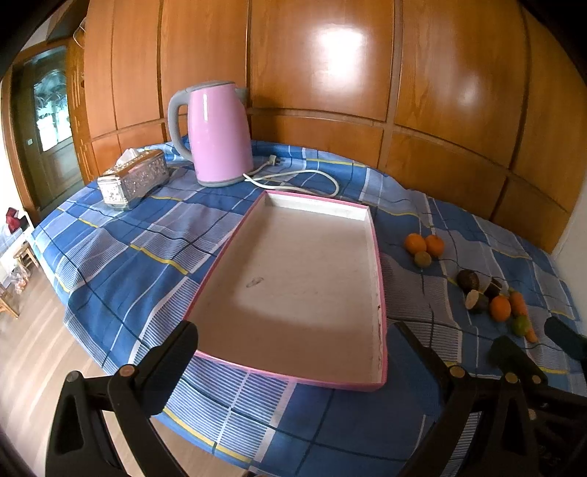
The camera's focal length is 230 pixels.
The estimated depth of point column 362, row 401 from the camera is 16.6 cm.
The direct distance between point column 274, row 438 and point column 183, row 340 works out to 13.5 cm.
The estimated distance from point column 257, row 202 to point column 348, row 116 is 35.7 cm.
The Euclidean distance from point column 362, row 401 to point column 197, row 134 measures 53.4 cm.
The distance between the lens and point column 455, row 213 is 45.2 cm.
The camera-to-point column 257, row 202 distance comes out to 36.2 cm.
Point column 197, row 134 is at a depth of 40.9 cm.
